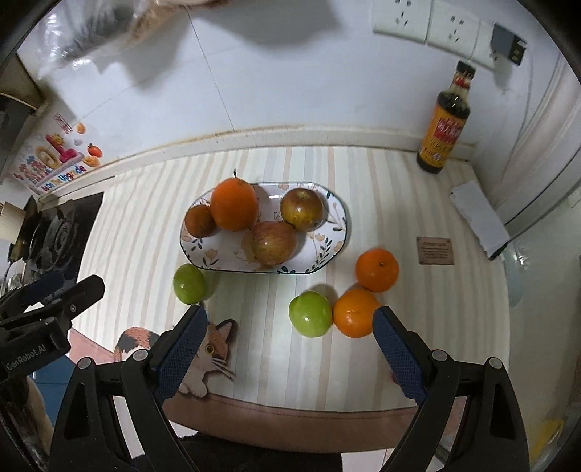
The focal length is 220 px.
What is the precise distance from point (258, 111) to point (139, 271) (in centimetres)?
39.1

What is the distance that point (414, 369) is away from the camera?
2.49 inches

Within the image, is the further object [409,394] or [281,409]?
[281,409]

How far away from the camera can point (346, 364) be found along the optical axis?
27.8 cm

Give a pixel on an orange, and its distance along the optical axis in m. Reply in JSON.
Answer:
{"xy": [354, 312], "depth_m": 0.263}

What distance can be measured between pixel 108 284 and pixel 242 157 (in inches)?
16.32

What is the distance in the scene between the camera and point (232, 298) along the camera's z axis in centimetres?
33.5

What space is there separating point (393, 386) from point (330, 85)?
19.23 inches

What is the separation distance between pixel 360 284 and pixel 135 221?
1.583 ft

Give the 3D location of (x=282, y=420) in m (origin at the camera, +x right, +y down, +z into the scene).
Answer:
(-0.009, 0.253, 0.255)

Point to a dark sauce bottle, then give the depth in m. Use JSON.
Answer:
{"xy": [445, 123], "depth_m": 0.265}

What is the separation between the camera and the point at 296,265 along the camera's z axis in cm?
32.4

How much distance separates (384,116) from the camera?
35.1 centimetres

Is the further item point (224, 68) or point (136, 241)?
point (136, 241)

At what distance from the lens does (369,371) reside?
0.881 feet

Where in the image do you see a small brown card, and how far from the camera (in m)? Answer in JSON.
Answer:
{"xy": [435, 251], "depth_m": 0.320}

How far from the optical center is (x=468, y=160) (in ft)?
1.242

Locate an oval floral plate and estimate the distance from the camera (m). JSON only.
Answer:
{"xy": [327, 251], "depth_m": 0.328}

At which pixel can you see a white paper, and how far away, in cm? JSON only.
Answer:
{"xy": [479, 218], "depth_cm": 31.1}

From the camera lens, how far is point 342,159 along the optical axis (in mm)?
412

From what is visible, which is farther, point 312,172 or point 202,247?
point 312,172

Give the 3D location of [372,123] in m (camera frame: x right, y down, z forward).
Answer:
(0.165, -0.243, 0.374)
